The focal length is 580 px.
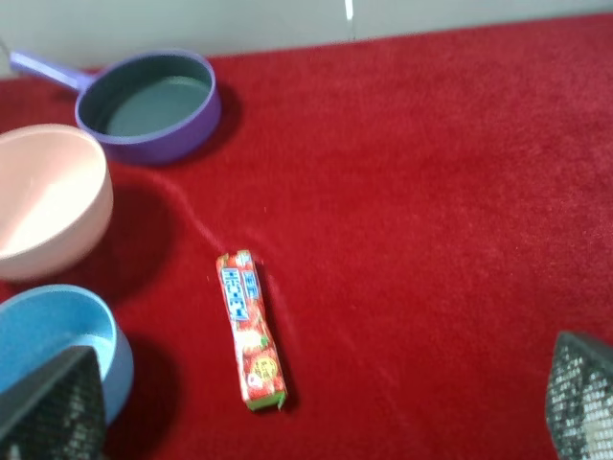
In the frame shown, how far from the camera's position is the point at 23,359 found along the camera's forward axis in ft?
1.47

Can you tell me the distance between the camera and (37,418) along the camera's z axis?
0.323 feet

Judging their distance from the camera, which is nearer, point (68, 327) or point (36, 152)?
point (68, 327)

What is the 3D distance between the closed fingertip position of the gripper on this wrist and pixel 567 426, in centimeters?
5.2

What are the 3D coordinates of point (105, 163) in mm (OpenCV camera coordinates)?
(-168, -55, 485)

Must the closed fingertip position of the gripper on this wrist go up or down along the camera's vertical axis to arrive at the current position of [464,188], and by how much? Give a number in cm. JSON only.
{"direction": "up", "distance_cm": 6.7}

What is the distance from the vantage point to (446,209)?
502 millimetres

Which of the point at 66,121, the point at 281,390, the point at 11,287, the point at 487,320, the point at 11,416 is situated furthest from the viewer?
the point at 66,121

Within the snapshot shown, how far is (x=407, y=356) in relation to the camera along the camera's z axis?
16.66 inches

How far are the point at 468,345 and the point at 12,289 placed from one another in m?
0.38

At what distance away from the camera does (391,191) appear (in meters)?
0.52

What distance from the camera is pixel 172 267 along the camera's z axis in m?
0.50

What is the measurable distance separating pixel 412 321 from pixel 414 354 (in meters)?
0.03

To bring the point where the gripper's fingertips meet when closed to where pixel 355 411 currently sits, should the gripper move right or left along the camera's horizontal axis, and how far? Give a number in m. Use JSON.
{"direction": "right", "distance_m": 0.030}

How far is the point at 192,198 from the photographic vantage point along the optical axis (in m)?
0.55

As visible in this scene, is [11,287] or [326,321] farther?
[11,287]

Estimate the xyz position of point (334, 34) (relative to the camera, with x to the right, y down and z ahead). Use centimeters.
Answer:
(3.1, -23.0, 69.1)

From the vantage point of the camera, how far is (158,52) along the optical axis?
25.39 inches

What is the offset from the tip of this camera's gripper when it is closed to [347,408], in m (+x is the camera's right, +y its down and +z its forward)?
(0.024, 0.094, 0.285)

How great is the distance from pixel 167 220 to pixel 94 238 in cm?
6.9

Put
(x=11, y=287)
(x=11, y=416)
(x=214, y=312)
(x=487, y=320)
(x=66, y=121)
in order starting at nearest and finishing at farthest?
1. (x=11, y=416)
2. (x=487, y=320)
3. (x=214, y=312)
4. (x=11, y=287)
5. (x=66, y=121)

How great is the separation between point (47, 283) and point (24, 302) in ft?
0.25

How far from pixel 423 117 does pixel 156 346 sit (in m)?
0.33

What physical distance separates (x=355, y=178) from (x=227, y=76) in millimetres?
220

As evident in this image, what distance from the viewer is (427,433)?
15.30 inches

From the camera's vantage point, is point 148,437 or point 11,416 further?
point 148,437

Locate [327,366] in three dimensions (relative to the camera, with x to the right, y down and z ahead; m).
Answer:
(0.013, 0.099, 0.426)
